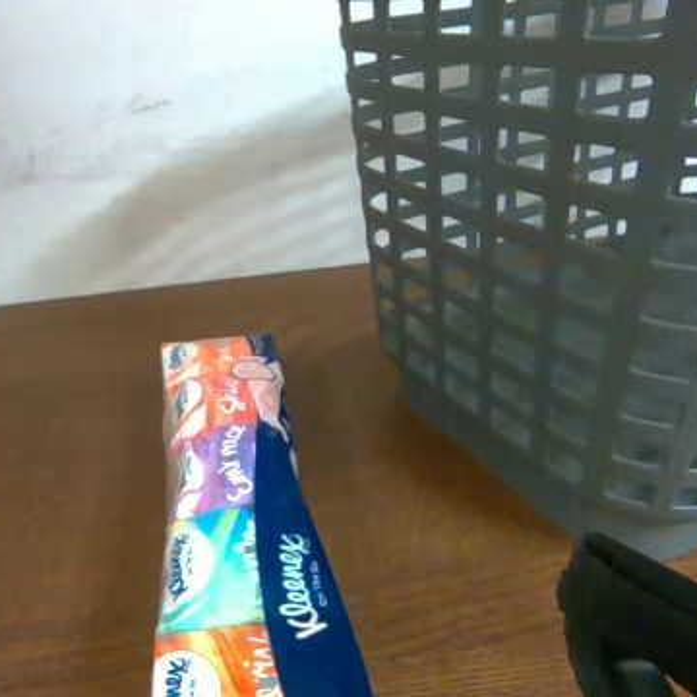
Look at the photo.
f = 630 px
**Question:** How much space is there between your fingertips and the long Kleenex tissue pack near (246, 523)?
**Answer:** Roughly 17 cm

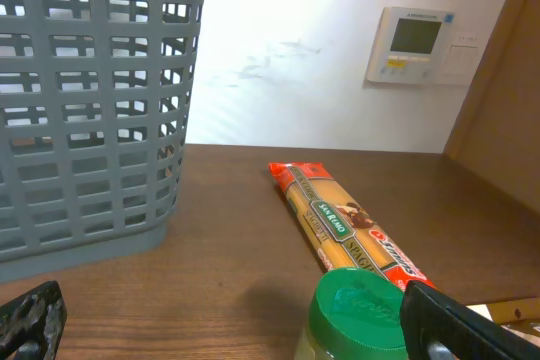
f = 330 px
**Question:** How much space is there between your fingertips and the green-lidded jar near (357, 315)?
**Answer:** Roughly 14 cm

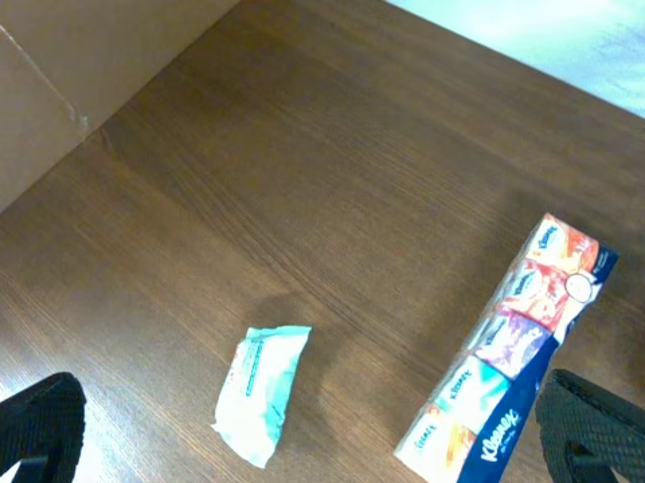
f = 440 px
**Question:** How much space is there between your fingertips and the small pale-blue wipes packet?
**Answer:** Roughly 31 cm

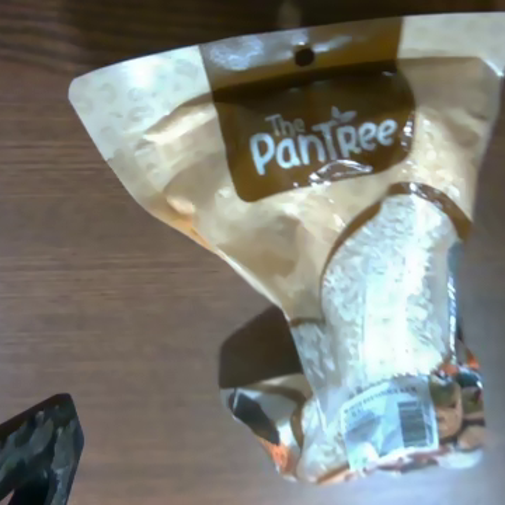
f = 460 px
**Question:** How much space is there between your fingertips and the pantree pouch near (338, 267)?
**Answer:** Roughly 8 cm

